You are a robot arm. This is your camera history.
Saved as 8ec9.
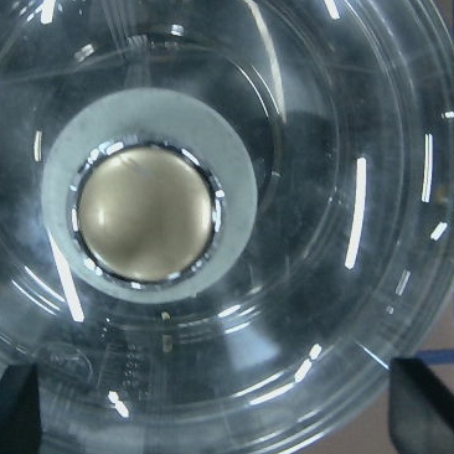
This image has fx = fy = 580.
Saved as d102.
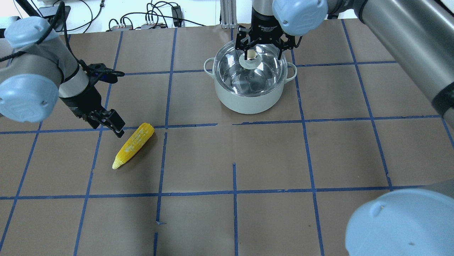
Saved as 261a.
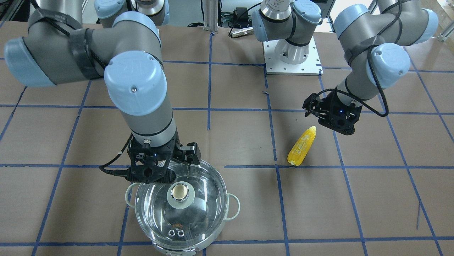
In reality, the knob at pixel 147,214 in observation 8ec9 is 3.8 centimeters wide.
